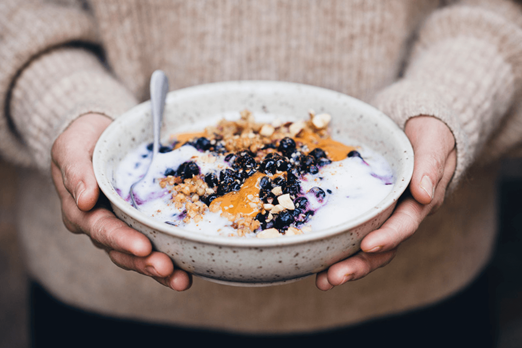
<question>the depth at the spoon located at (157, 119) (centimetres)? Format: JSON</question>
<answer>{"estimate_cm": 38.6}</answer>
